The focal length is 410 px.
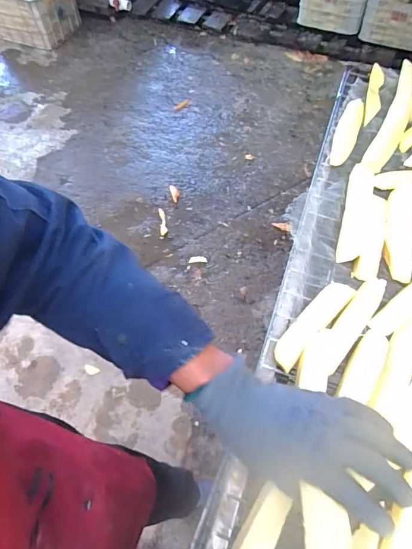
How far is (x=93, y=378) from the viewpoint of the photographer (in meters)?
1.36

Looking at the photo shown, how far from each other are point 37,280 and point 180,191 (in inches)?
58.49

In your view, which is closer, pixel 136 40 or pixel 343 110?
pixel 343 110

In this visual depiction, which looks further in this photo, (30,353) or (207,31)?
(207,31)

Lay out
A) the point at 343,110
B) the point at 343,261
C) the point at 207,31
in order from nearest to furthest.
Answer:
the point at 343,261, the point at 343,110, the point at 207,31

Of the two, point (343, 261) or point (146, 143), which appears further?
point (146, 143)

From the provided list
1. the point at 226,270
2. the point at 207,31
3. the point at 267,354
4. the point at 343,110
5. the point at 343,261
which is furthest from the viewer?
the point at 207,31

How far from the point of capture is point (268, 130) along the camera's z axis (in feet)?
6.30

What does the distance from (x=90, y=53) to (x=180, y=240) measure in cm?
143.7

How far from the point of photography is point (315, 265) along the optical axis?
54.9cm

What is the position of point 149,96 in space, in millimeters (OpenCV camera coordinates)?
(-289, -915, 2105)

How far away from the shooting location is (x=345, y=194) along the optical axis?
1.969 ft

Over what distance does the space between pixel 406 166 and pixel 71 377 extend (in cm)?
116.4

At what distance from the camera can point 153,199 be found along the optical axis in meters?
1.75

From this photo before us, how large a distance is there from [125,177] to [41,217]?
156.5cm

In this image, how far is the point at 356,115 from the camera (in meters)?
0.68

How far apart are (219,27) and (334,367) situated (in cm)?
244.0

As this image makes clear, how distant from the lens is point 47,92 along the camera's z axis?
2178 millimetres

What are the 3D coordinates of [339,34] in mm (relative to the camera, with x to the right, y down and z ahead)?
(698, -1261, 2122)

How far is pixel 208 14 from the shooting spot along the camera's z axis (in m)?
2.38

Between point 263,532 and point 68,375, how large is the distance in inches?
43.65

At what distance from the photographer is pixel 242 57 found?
2244mm

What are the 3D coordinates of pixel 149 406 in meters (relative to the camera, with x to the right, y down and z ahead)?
(-0.180, 0.423, 1.318)
